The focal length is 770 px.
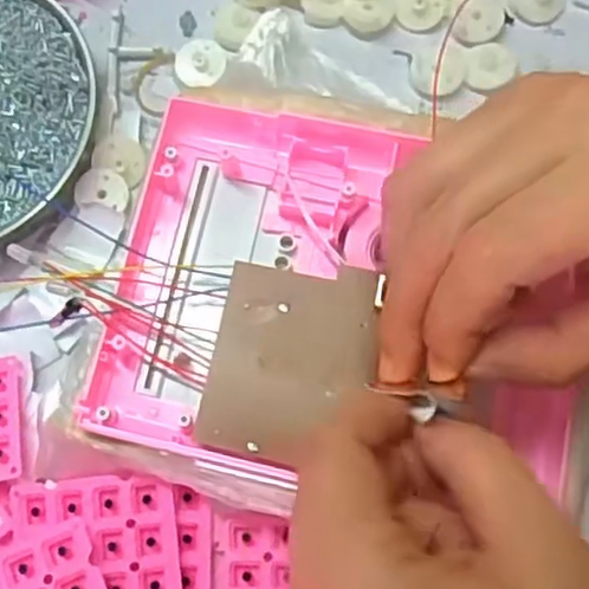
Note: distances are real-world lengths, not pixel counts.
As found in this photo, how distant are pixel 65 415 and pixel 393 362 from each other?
12.2 centimetres

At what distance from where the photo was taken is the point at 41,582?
0.263m

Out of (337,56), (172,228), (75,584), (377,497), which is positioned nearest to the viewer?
(377,497)

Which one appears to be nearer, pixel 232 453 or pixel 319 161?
pixel 232 453

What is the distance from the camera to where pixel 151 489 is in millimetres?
280

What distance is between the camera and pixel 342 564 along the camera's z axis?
187mm

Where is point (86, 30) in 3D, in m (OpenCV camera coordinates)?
(-0.098, -0.125, 0.355)

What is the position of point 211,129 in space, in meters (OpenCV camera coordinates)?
(-0.033, -0.065, 0.302)

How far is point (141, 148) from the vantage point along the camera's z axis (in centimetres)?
33.0

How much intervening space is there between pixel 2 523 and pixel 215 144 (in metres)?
0.166

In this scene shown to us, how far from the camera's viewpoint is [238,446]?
0.268 meters

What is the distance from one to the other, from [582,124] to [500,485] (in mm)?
96

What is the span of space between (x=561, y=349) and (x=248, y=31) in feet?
0.683

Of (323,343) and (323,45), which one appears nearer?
(323,343)

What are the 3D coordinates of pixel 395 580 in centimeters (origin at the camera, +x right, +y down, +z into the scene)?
(2.3, 6.6, 18.4)

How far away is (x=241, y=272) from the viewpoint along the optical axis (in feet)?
0.930

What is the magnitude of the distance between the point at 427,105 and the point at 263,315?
133 mm

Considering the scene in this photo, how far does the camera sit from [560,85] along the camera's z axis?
21.8cm

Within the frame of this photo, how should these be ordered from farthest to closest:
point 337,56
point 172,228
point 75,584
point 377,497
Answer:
point 337,56, point 172,228, point 75,584, point 377,497

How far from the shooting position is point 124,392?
27.8 centimetres

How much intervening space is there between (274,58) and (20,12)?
0.378 ft

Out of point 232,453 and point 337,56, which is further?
point 337,56

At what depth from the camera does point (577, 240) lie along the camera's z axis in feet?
0.651
